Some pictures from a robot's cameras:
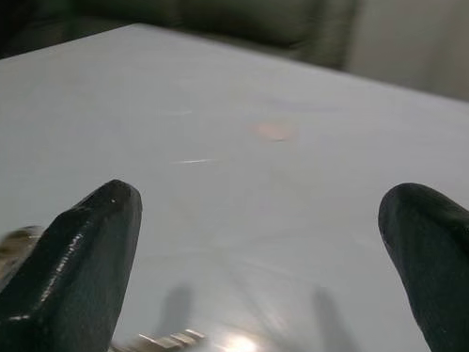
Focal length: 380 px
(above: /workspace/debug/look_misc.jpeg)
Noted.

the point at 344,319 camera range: 0.212 m
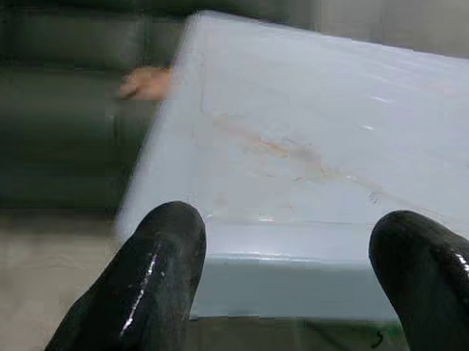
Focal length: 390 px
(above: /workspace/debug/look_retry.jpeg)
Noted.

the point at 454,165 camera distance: 0.314 m
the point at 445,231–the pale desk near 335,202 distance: 0.165 m
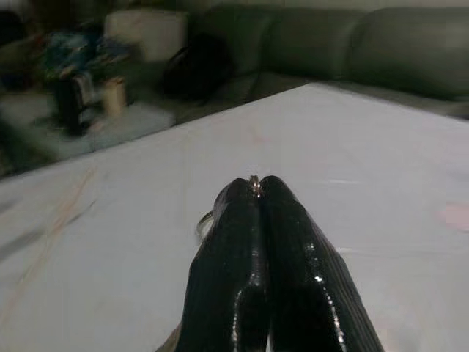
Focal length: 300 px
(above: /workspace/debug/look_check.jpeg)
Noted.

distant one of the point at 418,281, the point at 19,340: the point at 418,281
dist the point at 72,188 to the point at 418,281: 0.320 m
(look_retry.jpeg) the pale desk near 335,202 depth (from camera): 0.244 m
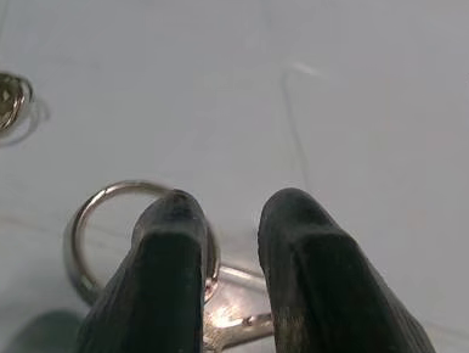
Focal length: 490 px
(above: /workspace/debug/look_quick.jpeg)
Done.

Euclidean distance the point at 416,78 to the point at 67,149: 0.182 m
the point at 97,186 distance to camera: 0.135 m
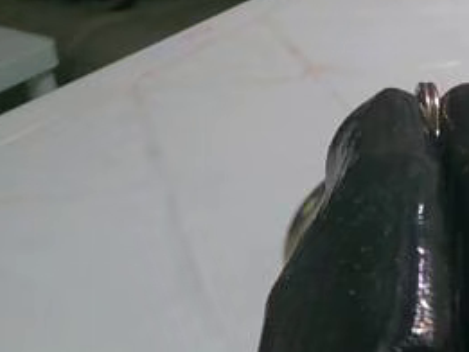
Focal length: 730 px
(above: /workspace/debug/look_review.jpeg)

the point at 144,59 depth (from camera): 0.494 m
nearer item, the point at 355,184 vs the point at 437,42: the point at 355,184
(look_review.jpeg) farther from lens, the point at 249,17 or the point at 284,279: the point at 249,17
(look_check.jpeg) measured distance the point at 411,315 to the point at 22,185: 0.359 m
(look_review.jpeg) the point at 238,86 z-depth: 0.448 m
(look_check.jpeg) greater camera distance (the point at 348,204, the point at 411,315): the point at 348,204
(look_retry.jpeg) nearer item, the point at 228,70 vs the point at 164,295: the point at 164,295
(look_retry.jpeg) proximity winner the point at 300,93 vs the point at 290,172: the point at 290,172
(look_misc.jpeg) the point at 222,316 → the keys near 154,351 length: 0.041 m
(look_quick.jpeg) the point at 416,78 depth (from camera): 0.252 m
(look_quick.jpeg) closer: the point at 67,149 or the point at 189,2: the point at 67,149
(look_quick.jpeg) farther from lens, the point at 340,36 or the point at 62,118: the point at 340,36
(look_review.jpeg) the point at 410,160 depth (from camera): 0.073 m
